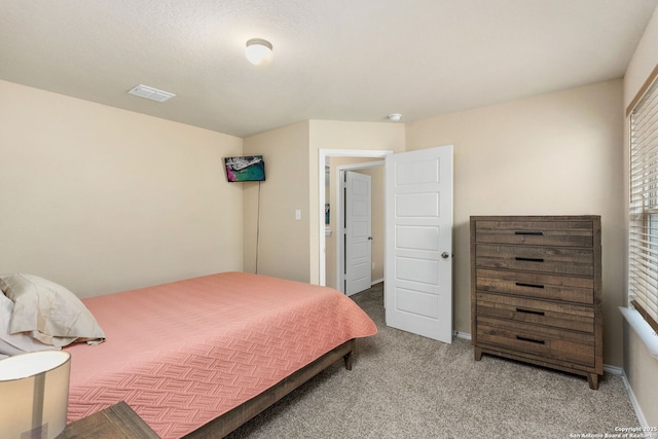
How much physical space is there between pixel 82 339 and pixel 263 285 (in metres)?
1.32

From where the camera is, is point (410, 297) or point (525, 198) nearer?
point (525, 198)

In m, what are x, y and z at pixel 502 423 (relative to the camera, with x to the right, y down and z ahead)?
(1.03, 1.22, 1.83)

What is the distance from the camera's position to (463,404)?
6.58ft

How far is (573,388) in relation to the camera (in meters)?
2.18

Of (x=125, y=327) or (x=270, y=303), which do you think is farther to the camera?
(x=270, y=303)

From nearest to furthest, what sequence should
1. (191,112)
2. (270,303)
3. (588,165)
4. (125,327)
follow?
1. (125,327)
2. (270,303)
3. (588,165)
4. (191,112)

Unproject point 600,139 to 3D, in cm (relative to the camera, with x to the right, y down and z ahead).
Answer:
(218, -64, 245)

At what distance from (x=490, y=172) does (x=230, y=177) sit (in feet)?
9.61

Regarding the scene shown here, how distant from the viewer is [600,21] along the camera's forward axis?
66.2 inches

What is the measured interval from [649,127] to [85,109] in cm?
423

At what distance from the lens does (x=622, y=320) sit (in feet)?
7.74

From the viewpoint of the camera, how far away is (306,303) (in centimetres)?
213

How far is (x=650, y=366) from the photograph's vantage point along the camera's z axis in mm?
1698

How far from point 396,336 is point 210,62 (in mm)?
2936

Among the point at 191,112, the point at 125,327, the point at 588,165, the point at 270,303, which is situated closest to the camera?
the point at 125,327

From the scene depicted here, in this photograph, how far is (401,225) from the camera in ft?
10.9

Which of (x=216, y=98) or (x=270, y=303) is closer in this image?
(x=270, y=303)

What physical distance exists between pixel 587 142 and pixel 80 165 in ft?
14.3

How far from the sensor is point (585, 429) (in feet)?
5.78

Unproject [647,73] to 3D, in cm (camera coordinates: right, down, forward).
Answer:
(181, -83, 174)

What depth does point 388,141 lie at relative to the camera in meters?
3.50

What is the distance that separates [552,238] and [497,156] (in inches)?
37.9
